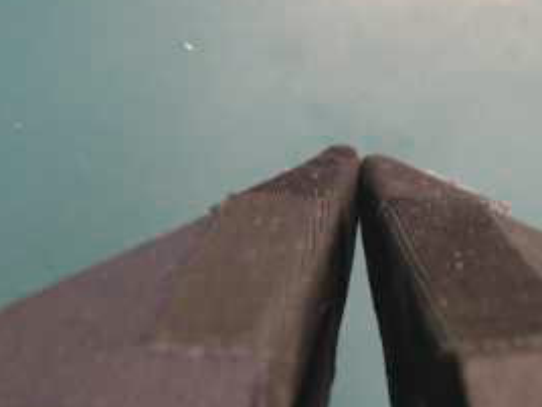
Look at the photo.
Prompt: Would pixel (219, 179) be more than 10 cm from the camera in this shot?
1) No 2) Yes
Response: 2

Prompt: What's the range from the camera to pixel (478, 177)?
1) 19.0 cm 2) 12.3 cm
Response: 1

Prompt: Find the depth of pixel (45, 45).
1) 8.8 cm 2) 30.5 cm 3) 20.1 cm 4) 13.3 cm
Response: 3

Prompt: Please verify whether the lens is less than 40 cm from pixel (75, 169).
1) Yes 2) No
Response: 1

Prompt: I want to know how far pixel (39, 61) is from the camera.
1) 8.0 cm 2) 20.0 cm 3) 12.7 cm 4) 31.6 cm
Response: 2

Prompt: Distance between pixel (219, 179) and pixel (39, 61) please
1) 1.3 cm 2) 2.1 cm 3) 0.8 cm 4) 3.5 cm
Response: 4

